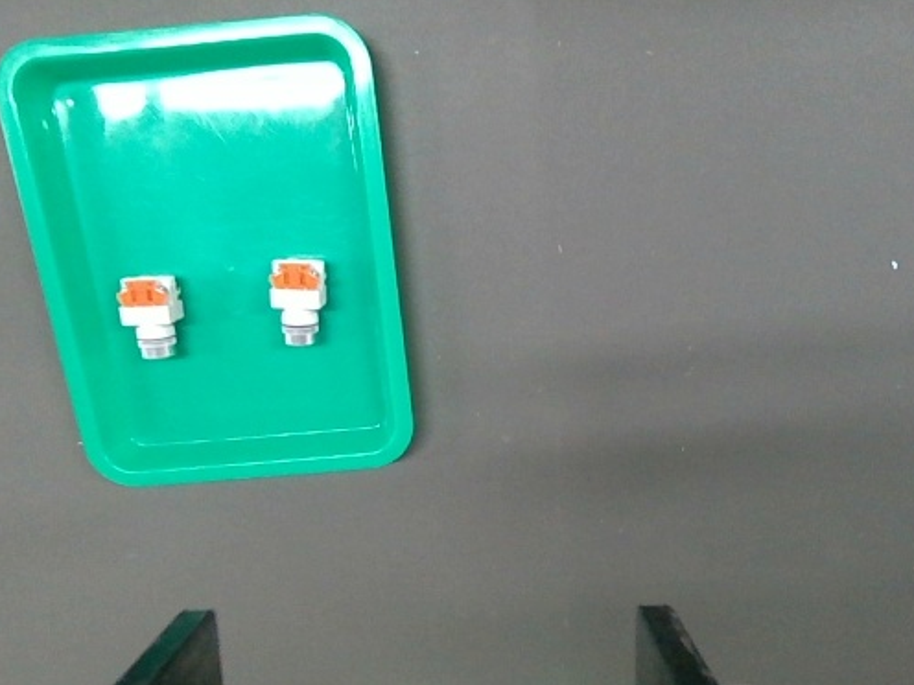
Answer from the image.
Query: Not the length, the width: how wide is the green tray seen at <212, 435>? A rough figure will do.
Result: about 27 cm
